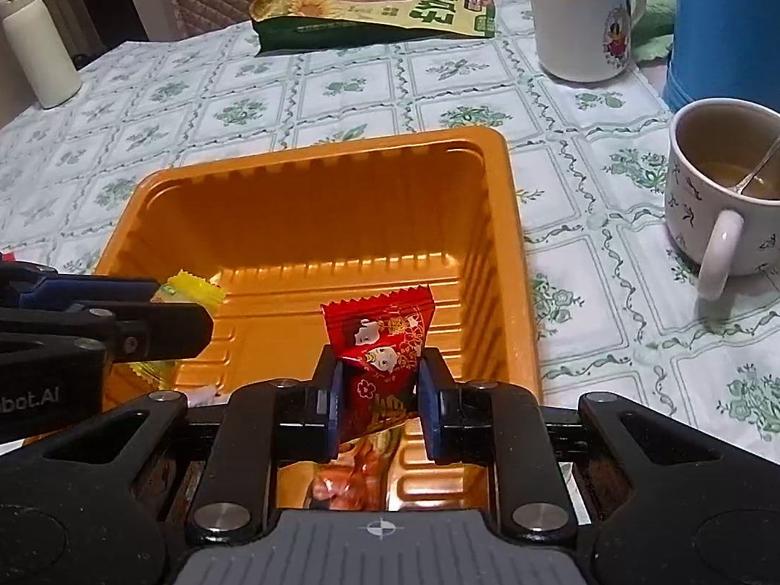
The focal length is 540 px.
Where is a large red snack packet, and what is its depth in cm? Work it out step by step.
Pixel: (379, 336)
Edge pixels: (376, 297), (394, 424)
Span in the image = sqrt((394 - 376)^2 + (424 - 297)^2) = 128 px
True span: about 3.3 cm
Distance = focal length * true span / span in the image = 540 * 3.3 / 128 = 13.9 cm
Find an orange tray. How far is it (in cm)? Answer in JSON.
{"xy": [294, 230], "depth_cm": 30.9}
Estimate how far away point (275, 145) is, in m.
0.42
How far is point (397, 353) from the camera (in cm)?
13.4
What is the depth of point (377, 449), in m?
0.21
